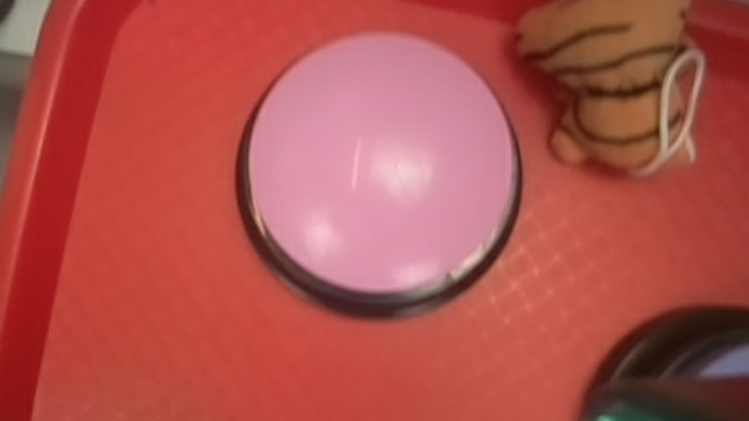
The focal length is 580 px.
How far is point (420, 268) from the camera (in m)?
0.15
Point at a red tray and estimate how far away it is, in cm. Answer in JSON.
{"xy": [136, 326], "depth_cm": 18.3}
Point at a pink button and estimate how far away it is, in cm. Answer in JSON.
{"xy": [379, 155], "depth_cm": 15.0}
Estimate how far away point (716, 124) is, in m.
0.18
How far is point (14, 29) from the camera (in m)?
0.19
